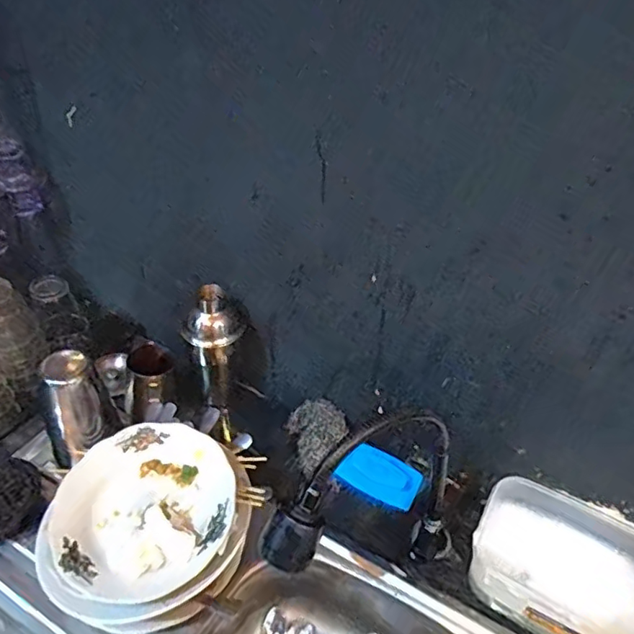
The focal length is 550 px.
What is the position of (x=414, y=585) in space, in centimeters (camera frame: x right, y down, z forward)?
(11.4, 31.2, 64.3)

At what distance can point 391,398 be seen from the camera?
0.71 m

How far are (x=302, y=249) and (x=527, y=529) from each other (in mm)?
437

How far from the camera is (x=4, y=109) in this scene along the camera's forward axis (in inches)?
30.73

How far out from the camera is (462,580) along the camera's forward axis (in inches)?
25.55

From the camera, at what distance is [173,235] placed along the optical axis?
2.918ft

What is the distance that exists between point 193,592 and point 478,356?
1.244ft

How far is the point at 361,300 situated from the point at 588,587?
16.43 inches

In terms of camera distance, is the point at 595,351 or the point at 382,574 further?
the point at 382,574

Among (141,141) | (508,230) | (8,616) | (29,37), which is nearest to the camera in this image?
(508,230)

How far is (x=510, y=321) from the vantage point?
0.57 metres

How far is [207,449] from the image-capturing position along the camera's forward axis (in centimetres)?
60.2

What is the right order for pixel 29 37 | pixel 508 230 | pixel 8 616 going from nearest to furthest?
pixel 508 230 < pixel 8 616 < pixel 29 37

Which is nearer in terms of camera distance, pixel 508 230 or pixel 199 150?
pixel 508 230

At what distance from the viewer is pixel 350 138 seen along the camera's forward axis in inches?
22.44

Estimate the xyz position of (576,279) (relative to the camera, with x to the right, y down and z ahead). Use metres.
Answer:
(0.236, -0.034, 0.502)

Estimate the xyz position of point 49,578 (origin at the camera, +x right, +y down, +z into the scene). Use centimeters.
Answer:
(-25.5, 24.9, 52.6)

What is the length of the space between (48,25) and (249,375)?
0.52m

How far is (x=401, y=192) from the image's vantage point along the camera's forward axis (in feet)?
1.88

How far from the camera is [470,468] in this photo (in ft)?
2.31

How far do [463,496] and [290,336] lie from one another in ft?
1.01

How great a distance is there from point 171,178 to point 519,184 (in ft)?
1.78

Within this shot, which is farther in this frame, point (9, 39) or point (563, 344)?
point (9, 39)
